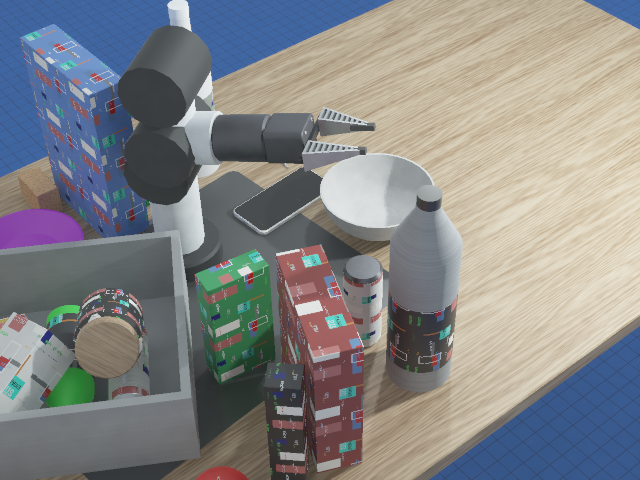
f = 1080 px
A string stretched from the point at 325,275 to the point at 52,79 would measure 0.52 metres.
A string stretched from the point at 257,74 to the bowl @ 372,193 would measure 0.40 metres.
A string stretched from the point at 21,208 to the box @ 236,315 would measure 0.52 metres.
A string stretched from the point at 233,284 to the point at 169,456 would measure 0.23 metres.
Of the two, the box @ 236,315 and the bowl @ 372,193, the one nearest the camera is the box.
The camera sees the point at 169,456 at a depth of 1.36 metres.
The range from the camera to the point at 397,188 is 1.72 metres.
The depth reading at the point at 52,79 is 1.52 metres.
